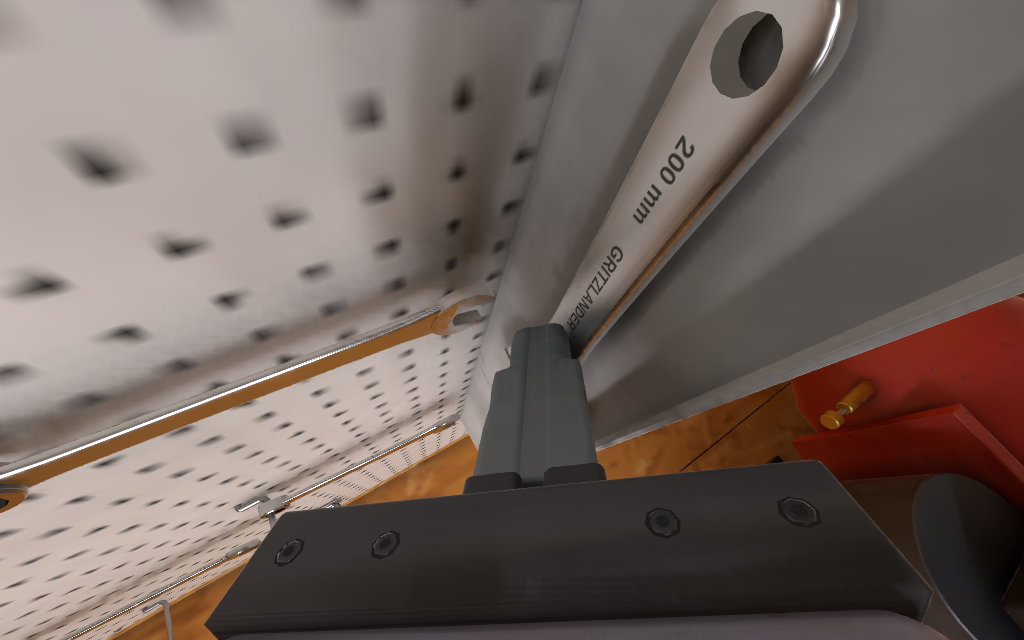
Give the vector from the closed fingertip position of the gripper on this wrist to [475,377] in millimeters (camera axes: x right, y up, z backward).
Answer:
(-47, -38, -193)

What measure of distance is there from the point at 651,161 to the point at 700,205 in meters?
0.015

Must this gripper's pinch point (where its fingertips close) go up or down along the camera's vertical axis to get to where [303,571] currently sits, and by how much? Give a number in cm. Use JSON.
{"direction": "down", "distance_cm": 2.6}

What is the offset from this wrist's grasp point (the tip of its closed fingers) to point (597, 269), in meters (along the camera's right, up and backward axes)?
(0.013, 0.030, 0.037)

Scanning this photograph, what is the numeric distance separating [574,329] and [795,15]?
9.9cm

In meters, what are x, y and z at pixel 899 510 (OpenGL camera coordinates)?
(0.554, -0.273, -0.537)

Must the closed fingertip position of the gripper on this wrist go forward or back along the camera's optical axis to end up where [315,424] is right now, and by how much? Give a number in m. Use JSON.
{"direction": "forward", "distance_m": 0.088}

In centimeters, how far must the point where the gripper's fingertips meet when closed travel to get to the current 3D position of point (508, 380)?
4.1

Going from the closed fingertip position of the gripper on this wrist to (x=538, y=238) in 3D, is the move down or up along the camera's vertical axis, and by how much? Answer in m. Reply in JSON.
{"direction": "up", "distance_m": 0.048}

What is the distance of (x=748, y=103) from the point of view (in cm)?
6.4

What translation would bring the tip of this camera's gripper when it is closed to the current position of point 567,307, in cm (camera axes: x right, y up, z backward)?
(0.7, 1.9, 1.4)

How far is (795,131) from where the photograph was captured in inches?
2.63

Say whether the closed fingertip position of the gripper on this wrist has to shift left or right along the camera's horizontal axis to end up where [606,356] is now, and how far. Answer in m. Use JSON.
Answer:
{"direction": "right", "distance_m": 0.024}

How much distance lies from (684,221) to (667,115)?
0.022 metres

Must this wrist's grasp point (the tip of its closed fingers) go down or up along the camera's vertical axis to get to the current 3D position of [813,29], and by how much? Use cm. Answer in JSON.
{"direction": "up", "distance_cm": 5.6}

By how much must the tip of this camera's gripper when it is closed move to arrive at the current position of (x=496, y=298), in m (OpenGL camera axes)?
(-0.022, 0.027, -0.070)

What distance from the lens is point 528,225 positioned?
15.8 cm

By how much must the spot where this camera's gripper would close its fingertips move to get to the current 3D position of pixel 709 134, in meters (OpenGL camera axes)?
(0.024, 0.050, 0.081)

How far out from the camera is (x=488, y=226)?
156 millimetres

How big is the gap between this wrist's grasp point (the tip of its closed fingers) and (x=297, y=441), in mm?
194
